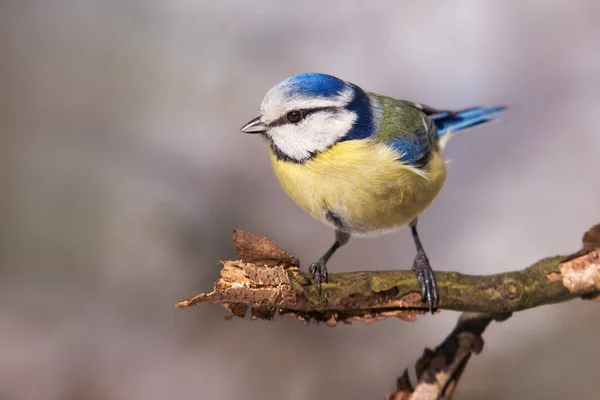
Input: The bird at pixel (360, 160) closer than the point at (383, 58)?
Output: Yes.
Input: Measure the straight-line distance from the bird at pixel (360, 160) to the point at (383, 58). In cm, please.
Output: 15.9 cm.
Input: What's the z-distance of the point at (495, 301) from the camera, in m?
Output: 0.305 m.
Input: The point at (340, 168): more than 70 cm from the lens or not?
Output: No.
